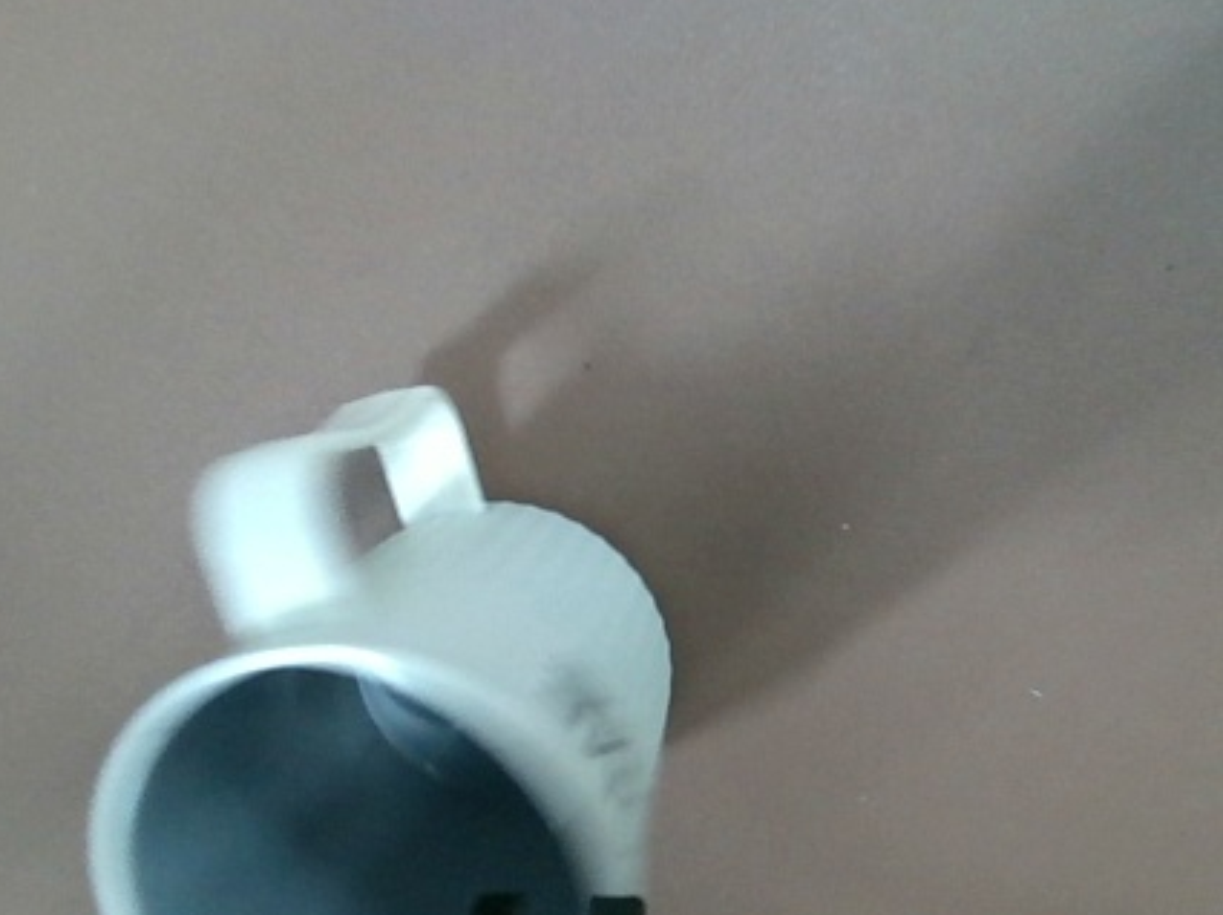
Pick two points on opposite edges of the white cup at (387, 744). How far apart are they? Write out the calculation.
Physical span ≈ 7.4 cm
Endpoints: (183, 676), (646, 832)
Span in pixels = √((646 − 183)² + (832 − 676)²) = 489 px
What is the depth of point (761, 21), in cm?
21.1
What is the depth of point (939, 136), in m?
0.21
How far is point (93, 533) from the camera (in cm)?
25.2
